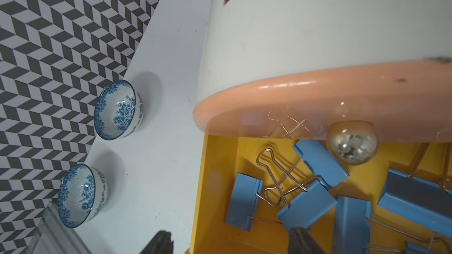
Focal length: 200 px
What's the horizontal offset of the blue clip @ (247,186) from the tool tip in this view? Reply in plain English. Taken left-right from the claw, the blue clip @ (247,186) is located 3.2 cm to the right.
How far must the end effector move forward until its tips are level with the blue clip @ (247,186)? Reply in plain English. Looking down the gripper's axis, the fingertips are behind the blue clip @ (247,186) by 10.7 cm.
